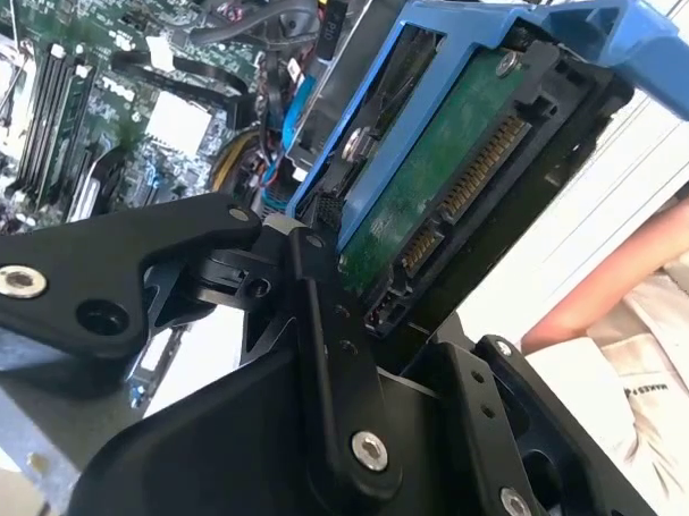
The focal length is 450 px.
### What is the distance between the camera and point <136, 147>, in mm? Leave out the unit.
395

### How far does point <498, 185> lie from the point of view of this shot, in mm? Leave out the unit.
91

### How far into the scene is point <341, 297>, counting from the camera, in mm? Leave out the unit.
96

